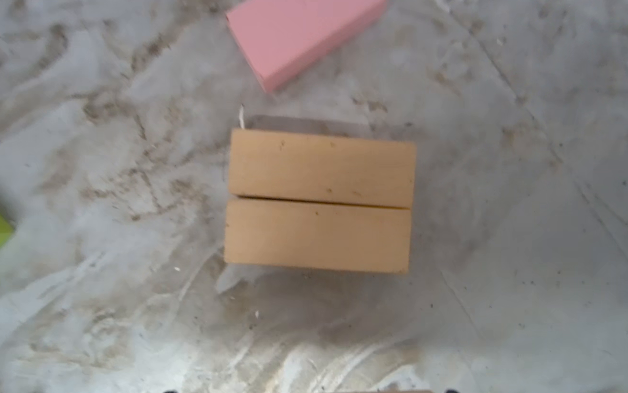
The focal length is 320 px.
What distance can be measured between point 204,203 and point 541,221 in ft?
0.49

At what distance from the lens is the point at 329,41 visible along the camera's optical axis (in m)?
0.14

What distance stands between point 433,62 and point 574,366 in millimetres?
142

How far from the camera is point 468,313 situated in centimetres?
14.1

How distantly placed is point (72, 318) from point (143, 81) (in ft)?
0.34

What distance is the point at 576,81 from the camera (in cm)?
14.8

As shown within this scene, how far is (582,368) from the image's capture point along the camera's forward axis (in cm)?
14.0

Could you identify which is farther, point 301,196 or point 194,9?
point 194,9

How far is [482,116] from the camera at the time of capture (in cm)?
14.7

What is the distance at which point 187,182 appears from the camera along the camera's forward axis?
0.14 meters

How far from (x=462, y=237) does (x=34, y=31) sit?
209 mm

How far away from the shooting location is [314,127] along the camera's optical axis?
0.479ft

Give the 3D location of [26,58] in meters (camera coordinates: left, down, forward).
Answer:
(0.128, -0.057, 0.147)

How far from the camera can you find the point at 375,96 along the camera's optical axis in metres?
0.15

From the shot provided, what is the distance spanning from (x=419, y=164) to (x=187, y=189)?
0.340 feet

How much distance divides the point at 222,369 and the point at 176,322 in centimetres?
2.8

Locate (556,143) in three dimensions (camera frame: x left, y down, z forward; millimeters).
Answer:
(-108, -22, 146)

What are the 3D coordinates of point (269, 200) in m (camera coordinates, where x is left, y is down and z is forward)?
(0.018, 0.002, 0.130)

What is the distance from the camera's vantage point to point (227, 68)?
0.484 ft
